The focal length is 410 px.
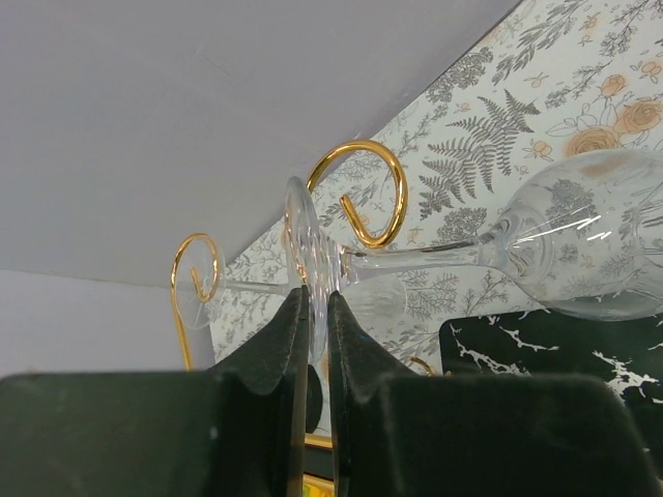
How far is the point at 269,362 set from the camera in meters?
0.082

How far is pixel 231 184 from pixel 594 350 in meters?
0.449

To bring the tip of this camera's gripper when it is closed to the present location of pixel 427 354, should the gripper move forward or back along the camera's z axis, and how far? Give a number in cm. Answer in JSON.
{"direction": "forward", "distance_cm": 27.6}

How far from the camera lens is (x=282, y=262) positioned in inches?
24.04

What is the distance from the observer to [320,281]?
15.2 centimetres

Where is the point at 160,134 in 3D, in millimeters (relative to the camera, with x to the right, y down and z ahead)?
(-184, -133, 456)

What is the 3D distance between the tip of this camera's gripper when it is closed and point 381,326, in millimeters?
335

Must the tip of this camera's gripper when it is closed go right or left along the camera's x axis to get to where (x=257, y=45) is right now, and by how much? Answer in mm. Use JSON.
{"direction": "left", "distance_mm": 64}

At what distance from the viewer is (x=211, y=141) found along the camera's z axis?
485 mm

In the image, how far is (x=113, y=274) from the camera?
2.114ft

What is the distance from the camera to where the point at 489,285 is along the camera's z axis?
1.292 feet

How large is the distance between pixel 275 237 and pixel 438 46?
34.3 centimetres

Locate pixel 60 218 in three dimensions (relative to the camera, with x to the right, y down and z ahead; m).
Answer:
(-0.337, -0.043, 0.515)

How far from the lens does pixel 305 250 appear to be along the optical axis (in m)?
0.155

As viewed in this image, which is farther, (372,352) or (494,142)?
(494,142)

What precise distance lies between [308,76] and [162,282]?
1.450 ft

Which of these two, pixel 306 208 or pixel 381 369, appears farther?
pixel 306 208

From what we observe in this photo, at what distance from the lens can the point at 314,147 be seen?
1.777ft

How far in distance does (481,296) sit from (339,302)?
310mm

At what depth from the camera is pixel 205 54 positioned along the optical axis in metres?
0.395

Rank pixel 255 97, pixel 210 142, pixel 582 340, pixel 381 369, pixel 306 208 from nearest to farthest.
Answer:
pixel 381 369 < pixel 306 208 < pixel 582 340 < pixel 255 97 < pixel 210 142

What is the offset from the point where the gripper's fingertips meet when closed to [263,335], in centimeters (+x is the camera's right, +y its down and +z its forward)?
(-1.3, 0.2, -5.1)

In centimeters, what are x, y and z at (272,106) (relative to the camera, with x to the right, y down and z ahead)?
(-5.8, -16.9, 46.8)

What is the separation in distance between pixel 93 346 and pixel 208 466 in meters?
0.655

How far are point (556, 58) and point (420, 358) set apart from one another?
0.326 meters

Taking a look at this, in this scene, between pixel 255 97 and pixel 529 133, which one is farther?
pixel 255 97

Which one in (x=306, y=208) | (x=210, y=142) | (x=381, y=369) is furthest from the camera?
(x=210, y=142)
